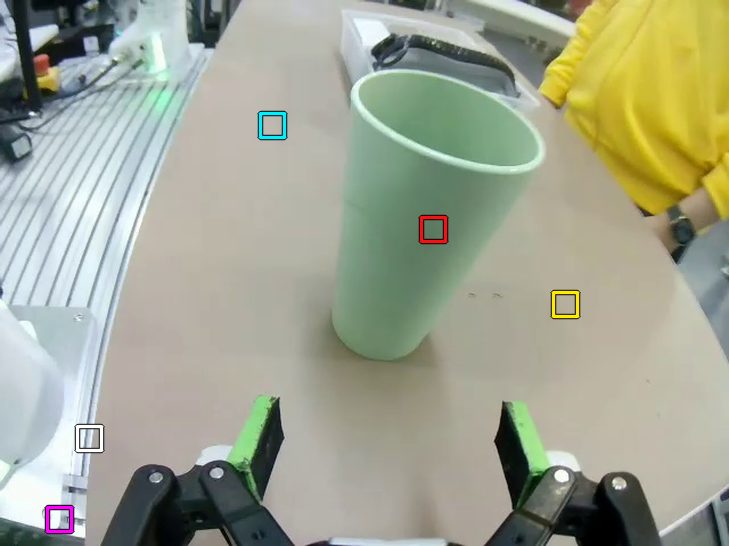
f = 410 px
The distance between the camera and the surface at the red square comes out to 6.5 inches.
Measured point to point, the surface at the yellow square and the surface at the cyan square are 13.7 inches apart.
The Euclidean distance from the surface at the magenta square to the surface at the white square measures 3.3 inches.
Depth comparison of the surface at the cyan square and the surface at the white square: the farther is the surface at the cyan square.
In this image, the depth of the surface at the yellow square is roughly 13.1 inches.
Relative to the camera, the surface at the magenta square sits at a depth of 9.4 inches.
